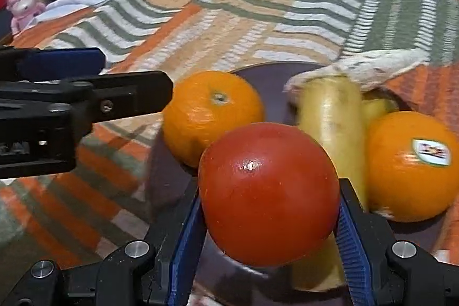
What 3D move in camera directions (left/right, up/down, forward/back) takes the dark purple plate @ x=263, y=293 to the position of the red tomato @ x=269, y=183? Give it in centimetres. 0.3 right, 7.4 up and 6.0 back
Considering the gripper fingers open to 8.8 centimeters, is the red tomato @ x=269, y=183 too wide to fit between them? No.
